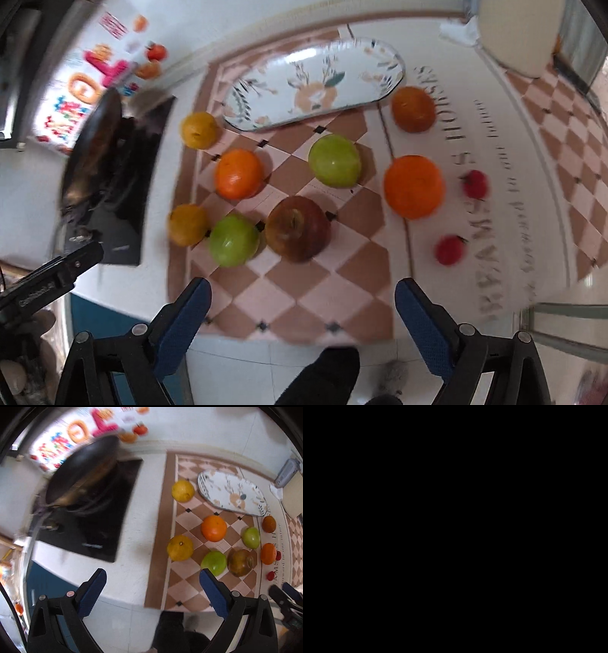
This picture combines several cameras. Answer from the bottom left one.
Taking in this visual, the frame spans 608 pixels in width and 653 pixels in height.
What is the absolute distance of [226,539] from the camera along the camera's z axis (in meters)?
0.277

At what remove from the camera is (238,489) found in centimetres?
31.5

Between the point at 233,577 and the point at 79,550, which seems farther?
the point at 79,550

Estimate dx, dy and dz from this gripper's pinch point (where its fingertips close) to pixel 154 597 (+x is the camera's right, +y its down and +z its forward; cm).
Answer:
(0.7, 11.6, 12.5)

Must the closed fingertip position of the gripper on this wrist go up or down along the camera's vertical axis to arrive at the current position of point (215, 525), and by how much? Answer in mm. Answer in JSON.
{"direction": "up", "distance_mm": 58}

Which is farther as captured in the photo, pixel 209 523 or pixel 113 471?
pixel 113 471

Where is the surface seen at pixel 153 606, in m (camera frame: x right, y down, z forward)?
(0.004, 0.176, 0.248)

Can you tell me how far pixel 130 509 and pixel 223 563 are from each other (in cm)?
29.4

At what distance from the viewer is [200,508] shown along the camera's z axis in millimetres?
317

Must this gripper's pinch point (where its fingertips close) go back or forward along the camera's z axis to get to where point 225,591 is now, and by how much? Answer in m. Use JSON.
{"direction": "back", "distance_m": 0.061}

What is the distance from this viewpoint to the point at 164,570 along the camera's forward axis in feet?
0.900

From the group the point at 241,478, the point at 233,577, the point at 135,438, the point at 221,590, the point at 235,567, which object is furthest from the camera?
the point at 135,438

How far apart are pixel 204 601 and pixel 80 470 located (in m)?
0.620

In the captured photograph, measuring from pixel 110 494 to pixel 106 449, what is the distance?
17.1 centimetres

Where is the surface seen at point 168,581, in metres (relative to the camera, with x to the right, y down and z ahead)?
(0.041, 0.113, 0.264)

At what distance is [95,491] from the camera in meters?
0.284

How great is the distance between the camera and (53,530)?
14.48 inches

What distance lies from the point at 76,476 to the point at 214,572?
560 millimetres

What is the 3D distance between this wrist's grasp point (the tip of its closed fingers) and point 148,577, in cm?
15.9

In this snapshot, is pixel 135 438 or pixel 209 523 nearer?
pixel 209 523

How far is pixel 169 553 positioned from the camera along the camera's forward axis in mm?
250

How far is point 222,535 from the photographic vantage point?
24.0cm

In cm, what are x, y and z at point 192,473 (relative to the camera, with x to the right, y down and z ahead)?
(14.8, -22.9, 36.9)

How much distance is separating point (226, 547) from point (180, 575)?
0.481 ft

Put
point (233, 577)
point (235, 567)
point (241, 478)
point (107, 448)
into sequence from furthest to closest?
point (241, 478) → point (107, 448) → point (233, 577) → point (235, 567)

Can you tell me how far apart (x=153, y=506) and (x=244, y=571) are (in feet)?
1.008

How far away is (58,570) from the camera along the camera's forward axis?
316 millimetres
